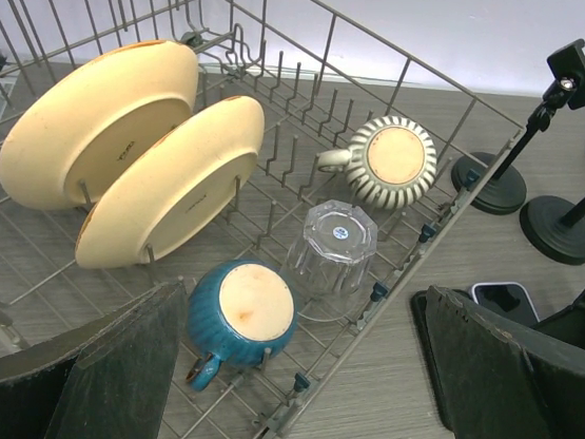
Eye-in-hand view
The estimated width of the blue mug is 8.3 cm.
Checking the dish rack against the blue mug, the one with less depth is the blue mug.
